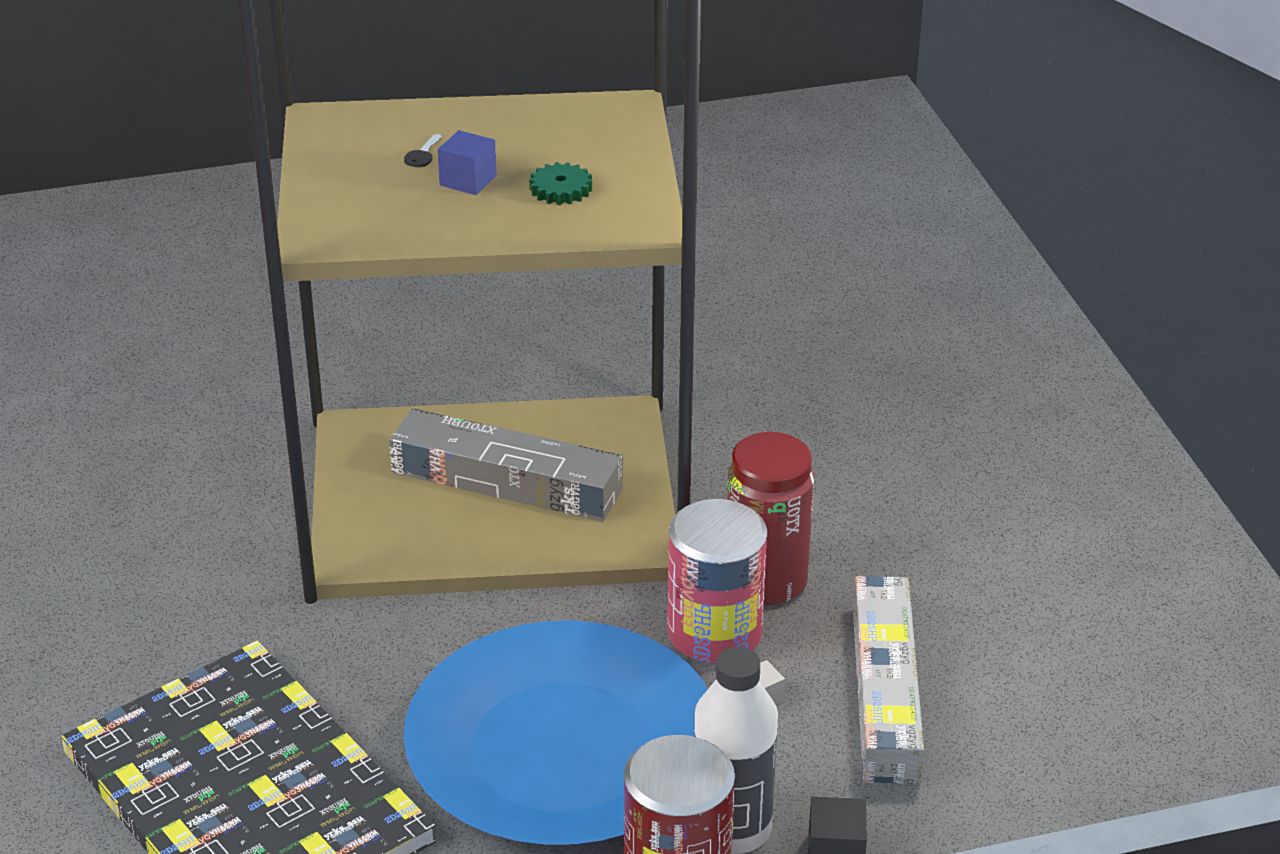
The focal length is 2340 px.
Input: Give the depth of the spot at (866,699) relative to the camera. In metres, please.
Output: 1.72
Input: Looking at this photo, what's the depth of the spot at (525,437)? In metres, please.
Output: 1.94
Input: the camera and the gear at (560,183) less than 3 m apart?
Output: Yes.
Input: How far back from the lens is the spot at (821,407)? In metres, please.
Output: 2.06
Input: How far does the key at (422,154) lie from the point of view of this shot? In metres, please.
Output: 1.78
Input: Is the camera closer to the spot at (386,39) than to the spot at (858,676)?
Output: No.
